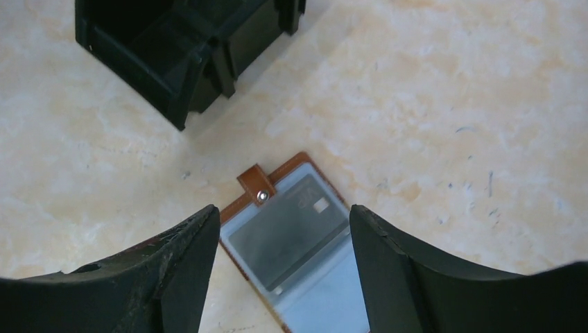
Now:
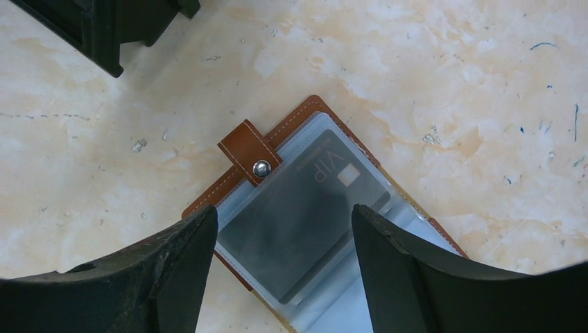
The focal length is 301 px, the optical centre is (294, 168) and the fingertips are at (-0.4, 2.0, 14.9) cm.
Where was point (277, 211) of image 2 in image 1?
[270, 225]
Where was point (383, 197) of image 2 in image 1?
[344, 222]
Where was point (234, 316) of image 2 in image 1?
[233, 299]
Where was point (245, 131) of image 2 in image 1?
[255, 171]
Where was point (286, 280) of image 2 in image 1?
[271, 275]
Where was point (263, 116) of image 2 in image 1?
[269, 162]
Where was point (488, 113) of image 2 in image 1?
[425, 172]
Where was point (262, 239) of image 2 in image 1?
[259, 243]
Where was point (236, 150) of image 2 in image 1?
[247, 183]
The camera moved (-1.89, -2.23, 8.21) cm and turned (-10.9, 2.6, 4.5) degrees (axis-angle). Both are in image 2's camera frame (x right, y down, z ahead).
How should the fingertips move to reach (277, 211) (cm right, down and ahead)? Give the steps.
Match in image 1: (270, 225)
Lens distortion: small
Without the rotation = (270, 225) rotated by (10.9, -2.6, -4.5) degrees = (259, 169)
Shift in y = 169 - 211 = -42 px
Pixels from centre = 169 - 168 = 1 px
Depth = (focal length * move down - pixels from centre * move ahead) / shift = (301 * (-2.23) - 1 * 8.21) / (-42) = (-671.23 - 8.21) / (-42) = -679.44 / (-42) = 16.2 cm
Right of the camera = (x - centre x) * depth / focal length = (277 - 294) * 16.2 / 301 = -0.9 cm
Down from the camera = (y - centre y) * depth / focal length = (211 - 168) * 16.2 / 301 = 2.3 cm
From the fingertips = (right, down, depth) - fingertips = (-0.9, 2.3, 16.2) - (-0.4, 2.0, 14.9) = (-0.5, 0.3, 1.3) cm
Between the fingers? maybe
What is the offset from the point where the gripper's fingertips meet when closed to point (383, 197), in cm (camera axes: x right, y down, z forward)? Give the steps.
Match in image 1: (344, 222)
Lens distortion: small
Without the rotation = (344, 222) rotated by (10.9, -2.6, -4.5) degrees = (331, 161)
Shift in x = 331 - 383 = -52 px
Pixels from centre = 331 - 294 = 37 px
Depth = (focal length * move right - pixels from centre * move ahead) / shift = (301 * (-1.89) - 37 * 8.21) / (-52) = (-568.89 - 303.77) / (-52) = -872.66 / (-52) = 16.8 cm
Right of the camera = (x - centre x) * depth / focal length = (383 - 294) * 16.8 / 301 = 5.0 cm
Down from the camera = (y - centre y) * depth / focal length = (197 - 168) * 16.8 / 301 = 1.6 cm
From the fingertips = (right, down, depth) - fingertips = (5.0, 1.6, 16.8) - (-0.4, 2.0, 14.9) = (5.4, -0.4, 1.9) cm
Between the fingers? no
